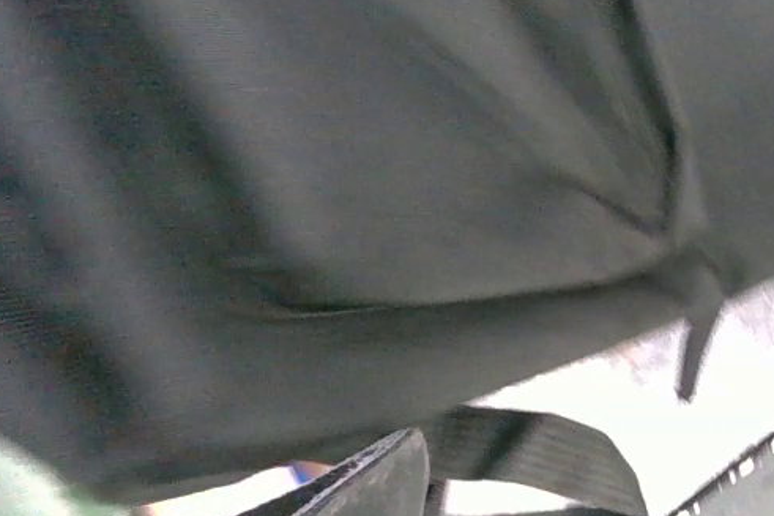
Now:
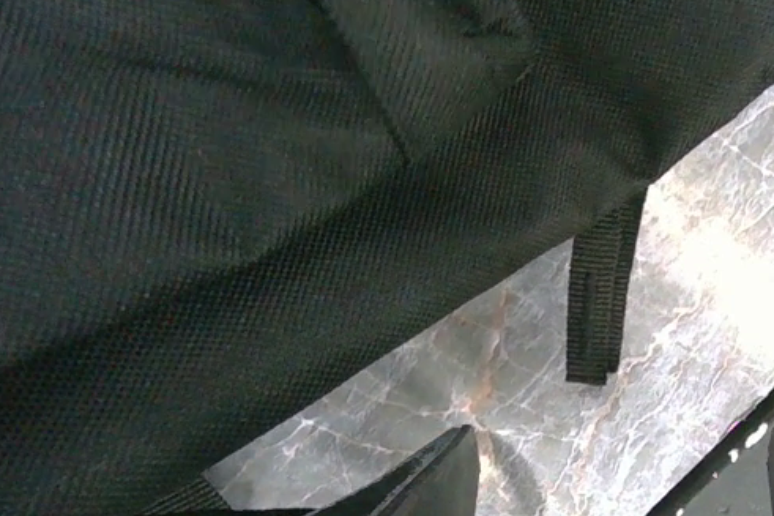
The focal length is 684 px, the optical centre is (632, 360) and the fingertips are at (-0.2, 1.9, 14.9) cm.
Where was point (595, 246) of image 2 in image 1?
[699, 324]
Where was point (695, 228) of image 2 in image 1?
[741, 332]
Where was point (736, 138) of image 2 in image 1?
[767, 290]
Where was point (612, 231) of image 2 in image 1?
[707, 320]
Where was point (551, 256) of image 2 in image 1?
[669, 324]
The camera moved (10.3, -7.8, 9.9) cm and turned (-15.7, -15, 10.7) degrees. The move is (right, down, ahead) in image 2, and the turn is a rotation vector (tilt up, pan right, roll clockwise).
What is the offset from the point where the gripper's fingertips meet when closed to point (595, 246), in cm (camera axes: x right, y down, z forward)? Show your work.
In image 1: (699, 324)
Lens distortion: small
With the camera's turn undone = (699, 324) rotated by (15.7, 15, -10.7) degrees = (871, 88)
Parallax in x = 871 − 595 = 276 px
Pixels from centre = 871 − 632 = 239 px
Depth = (focal length × move right − pixels from centre × move ahead) ÷ parallax = (684 × 10.3 − 239 × 9.9) ÷ 276 = (7045.2 − 2366.1) ÷ 276 = 4679.1 ÷ 276 = 17.0 cm
Right of the camera = (x − centre x) × depth ÷ focal length = (595 − 632) × 17.0 ÷ 684 = -0.9 cm
Down from the camera = (y − centre y) × depth ÷ focal length = (246 − 360) × 17.0 ÷ 684 = -2.8 cm
Offset = (right, down, depth) − fingertips = (-0.9, -2.8, 17.0) − (-0.2, 1.9, 14.9) = (-0.7, -4.7, 2.1) cm
Between the fingers? no
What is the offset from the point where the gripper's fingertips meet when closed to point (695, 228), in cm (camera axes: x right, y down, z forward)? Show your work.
In image 1: (741, 332)
Lens distortion: small
With the camera's turn undone = (741, 332) rotated by (15.7, 15, -10.7) degrees = (922, 85)
Parallax in x = 922 − 695 = 227 px
Pixels from centre = 922 − 632 = 290 px
Depth = (focal length × move right − pixels from centre × move ahead) ÷ parallax = (684 × 10.3 − 290 × 9.9) ÷ 227 = (7045.2 − 2871) ÷ 227 = 4174.2 ÷ 227 = 18.4 cm
Right of the camera = (x − centre x) × depth ÷ focal length = (695 − 632) × 18.4 ÷ 684 = 1.7 cm
Down from the camera = (y − centre y) × depth ÷ focal length = (228 − 360) × 18.4 ÷ 684 = -3.6 cm
Offset = (right, down, depth) − fingertips = (1.7, -3.6, 18.4) − (-0.2, 1.9, 14.9) = (1.9, -5.5, 3.5) cm
Between the fingers? no
